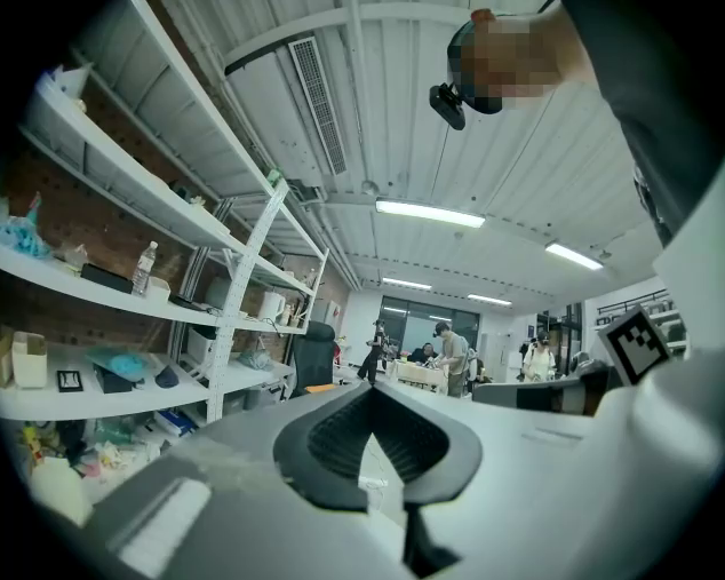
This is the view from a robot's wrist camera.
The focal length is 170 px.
Which has the larger distance to the camera, the white ribbed ceiling near 510,193 or the point at 319,295? Format: JSON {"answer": "point at 319,295"}
Give the depth of the point at 473,161 relative to the camera. Measure in m. Format: JSON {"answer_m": 1.26}
What's the camera depth reading for the point at 277,399? Measure in m. Format: JSON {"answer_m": 1.42}
Check whether the distance from the camera to the point at 363,339 exceeds 3 meters. Format: JSON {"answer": true}
how far is it the white ribbed ceiling near 510,193 to the point at 284,159
Measure in m. Format: JSON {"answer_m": 2.40}
Measure the straight-line distance from the point at 319,295 to the point at 407,224. Measure in m. Format: JSON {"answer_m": 2.08}
At what distance from the camera does the point at 407,224 appear? Measure in m. Format: JSON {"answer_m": 2.50}
Camera-to-point at 451,298 range? Measure in m. Format: JSON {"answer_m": 4.63}
